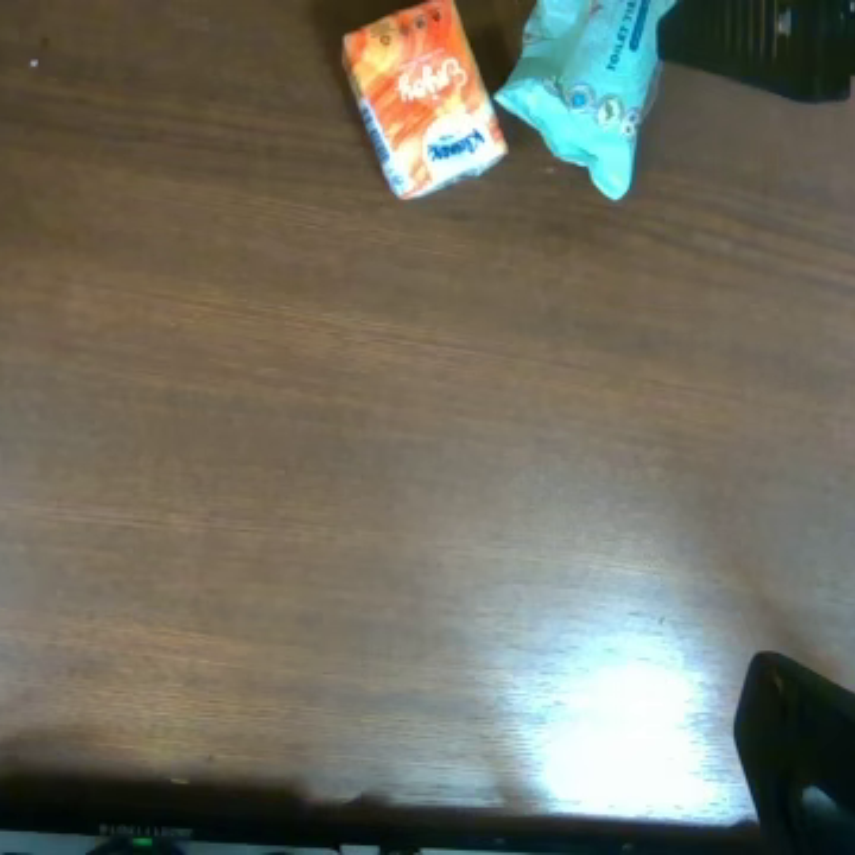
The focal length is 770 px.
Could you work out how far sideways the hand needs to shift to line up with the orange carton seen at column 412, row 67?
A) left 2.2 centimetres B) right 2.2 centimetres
B
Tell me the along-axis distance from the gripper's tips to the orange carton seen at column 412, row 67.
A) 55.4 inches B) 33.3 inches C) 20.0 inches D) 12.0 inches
D
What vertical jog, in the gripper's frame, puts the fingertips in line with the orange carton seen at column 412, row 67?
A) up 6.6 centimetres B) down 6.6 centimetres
A
